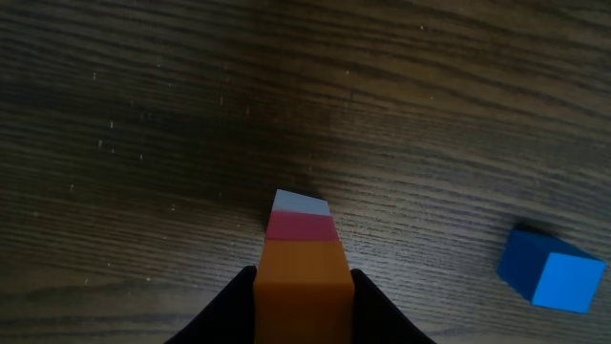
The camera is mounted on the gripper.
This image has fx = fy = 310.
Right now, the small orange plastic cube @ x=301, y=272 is 0.7 inches from the gripper tips.
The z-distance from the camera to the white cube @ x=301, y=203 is 5.7 inches.
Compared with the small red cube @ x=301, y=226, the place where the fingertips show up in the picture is lower.
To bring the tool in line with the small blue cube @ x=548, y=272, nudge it right.
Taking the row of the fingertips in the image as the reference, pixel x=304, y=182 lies above it.
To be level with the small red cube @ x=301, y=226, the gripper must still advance 0.9 inches.
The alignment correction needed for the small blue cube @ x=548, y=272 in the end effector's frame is 4.2 inches right and 1.0 inches down.
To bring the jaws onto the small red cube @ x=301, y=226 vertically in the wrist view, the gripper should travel 0.2 inches up.
